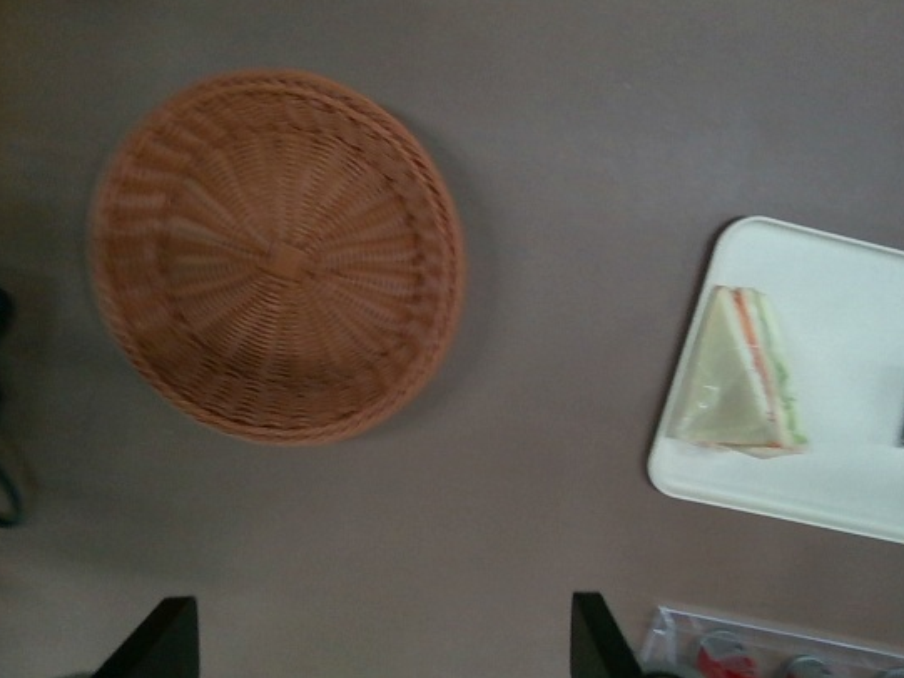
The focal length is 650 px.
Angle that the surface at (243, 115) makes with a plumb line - 36 deg
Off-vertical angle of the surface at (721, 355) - 89 deg
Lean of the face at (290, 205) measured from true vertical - 87 deg
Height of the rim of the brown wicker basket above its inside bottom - 45mm
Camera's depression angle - 77 deg
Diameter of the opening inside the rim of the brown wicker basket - 276mm
